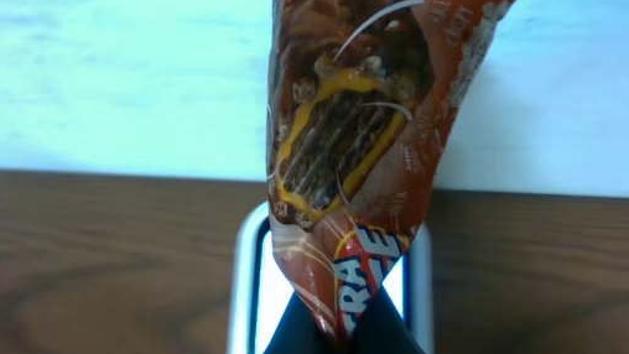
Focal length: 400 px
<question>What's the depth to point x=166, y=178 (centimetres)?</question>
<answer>I'd estimate 32.2 centimetres.</answer>
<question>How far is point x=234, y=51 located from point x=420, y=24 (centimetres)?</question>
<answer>Somewhere around 15.2 centimetres.</answer>
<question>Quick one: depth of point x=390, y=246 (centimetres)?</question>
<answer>About 7.5 centimetres from the camera.</answer>
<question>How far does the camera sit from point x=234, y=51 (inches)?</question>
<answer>Its depth is about 8.1 inches.</answer>
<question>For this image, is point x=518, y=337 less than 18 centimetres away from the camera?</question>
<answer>no</answer>
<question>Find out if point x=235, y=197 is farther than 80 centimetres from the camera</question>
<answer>no</answer>
